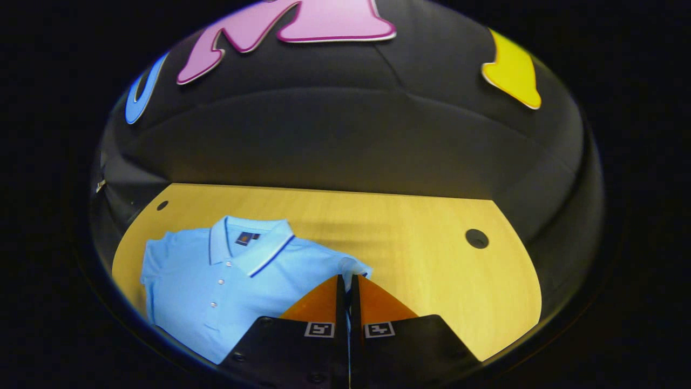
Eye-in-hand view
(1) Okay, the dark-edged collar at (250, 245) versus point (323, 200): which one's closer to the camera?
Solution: The dark-edged collar at (250, 245) sits closer.
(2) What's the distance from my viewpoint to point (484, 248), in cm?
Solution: Estimated at 23.7cm.
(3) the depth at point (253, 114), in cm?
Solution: Close to 22.7cm.
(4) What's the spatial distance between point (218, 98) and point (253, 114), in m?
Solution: Around 0.089m.
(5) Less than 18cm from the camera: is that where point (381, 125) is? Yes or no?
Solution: No.
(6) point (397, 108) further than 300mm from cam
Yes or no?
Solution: No.
